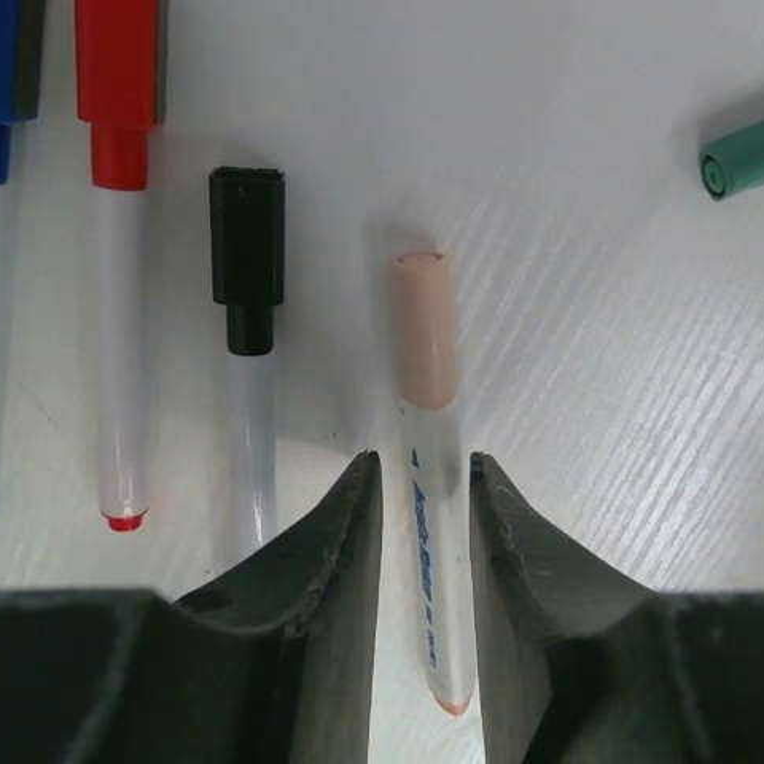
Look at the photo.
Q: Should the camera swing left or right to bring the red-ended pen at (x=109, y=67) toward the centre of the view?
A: left
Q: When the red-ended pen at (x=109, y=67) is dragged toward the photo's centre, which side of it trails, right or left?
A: left
